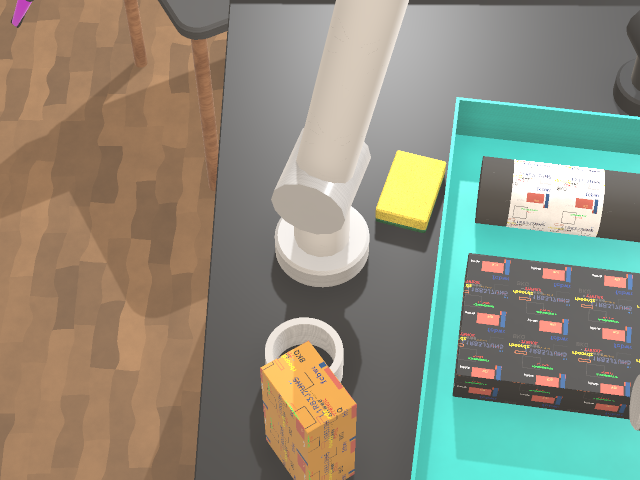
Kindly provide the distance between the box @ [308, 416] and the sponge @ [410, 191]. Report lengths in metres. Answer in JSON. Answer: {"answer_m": 0.5}
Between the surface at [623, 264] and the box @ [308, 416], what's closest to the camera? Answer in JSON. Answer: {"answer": "box @ [308, 416]"}
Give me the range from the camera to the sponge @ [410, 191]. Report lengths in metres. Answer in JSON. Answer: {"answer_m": 1.7}
